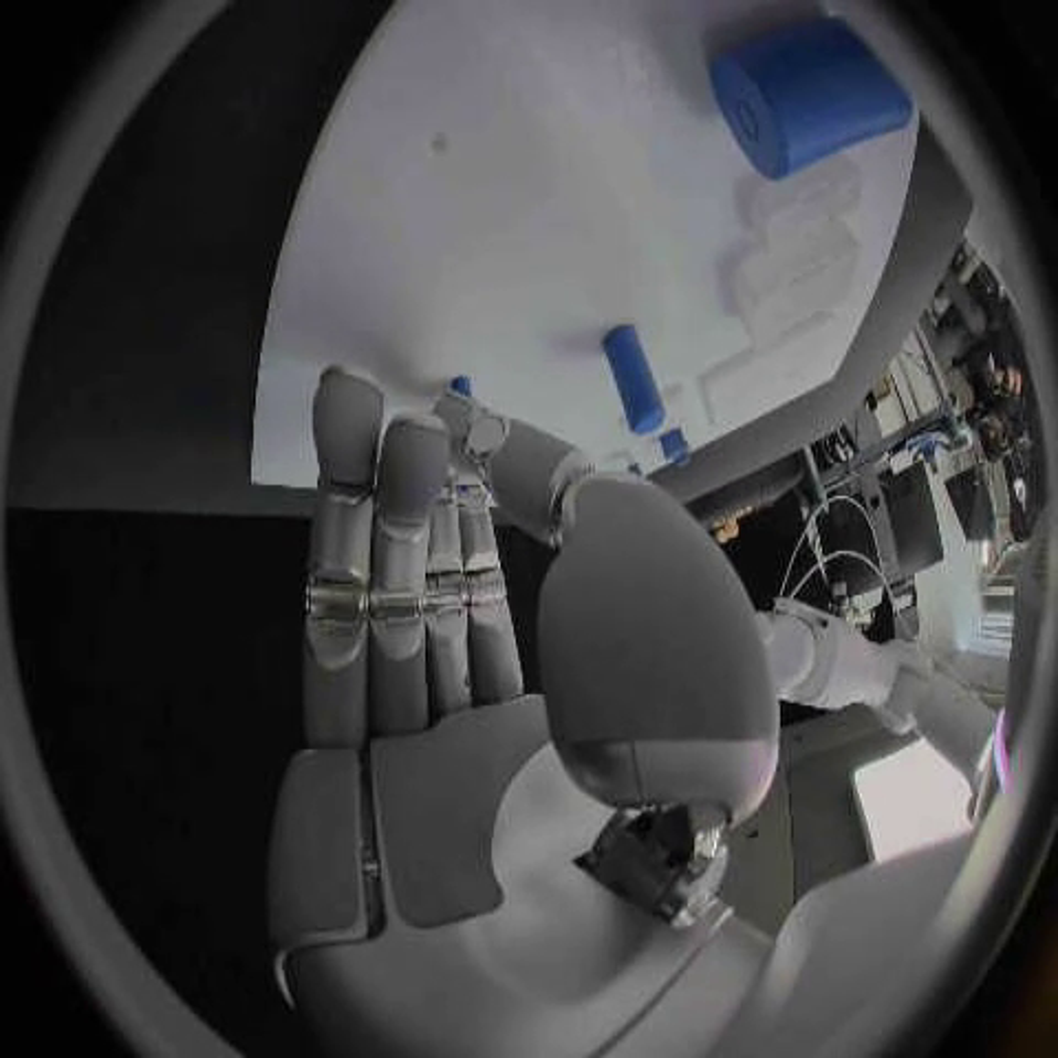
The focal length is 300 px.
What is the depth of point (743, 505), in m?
1.139
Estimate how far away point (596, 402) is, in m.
0.179
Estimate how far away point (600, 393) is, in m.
0.169
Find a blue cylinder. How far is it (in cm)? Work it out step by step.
Position in the image: (633, 375)
Edges: (616, 327), (651, 431)
Span in the image = √((651 − 616)² + (431 − 327)²) = 110 px
Physical span ≈ 4.1 cm
Depth = focal length × physical span ÷ span in the image = 300 × 4.1 ÷ 110 = 11.2 cm
